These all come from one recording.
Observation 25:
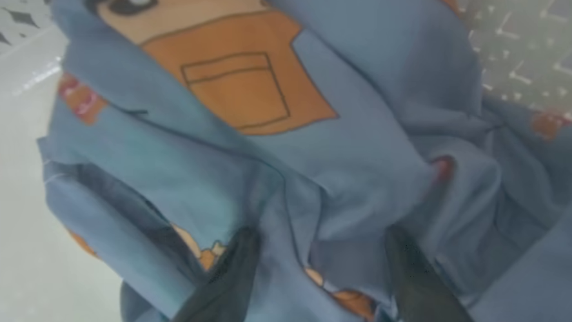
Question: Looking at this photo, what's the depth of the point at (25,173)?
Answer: approximately 14.2 centimeters

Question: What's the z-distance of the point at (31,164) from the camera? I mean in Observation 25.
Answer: approximately 14.1 centimeters

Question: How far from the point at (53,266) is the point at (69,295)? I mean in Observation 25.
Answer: approximately 1.6 centimeters

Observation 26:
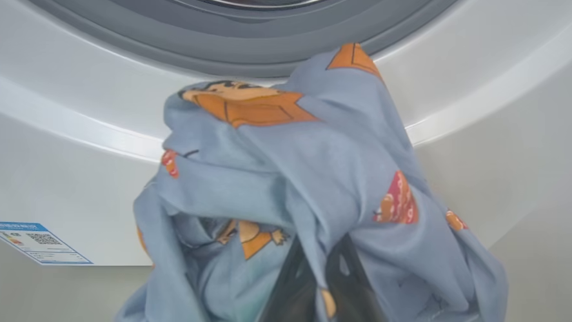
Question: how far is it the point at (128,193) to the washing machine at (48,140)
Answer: approximately 7.0 centimeters

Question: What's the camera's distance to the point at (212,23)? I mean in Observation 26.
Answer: approximately 21.1 centimeters

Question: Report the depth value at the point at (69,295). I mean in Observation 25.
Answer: approximately 15.8 centimeters

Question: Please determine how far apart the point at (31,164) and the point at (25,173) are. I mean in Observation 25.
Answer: approximately 0.6 centimeters

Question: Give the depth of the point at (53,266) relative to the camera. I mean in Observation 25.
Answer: approximately 15.4 centimeters

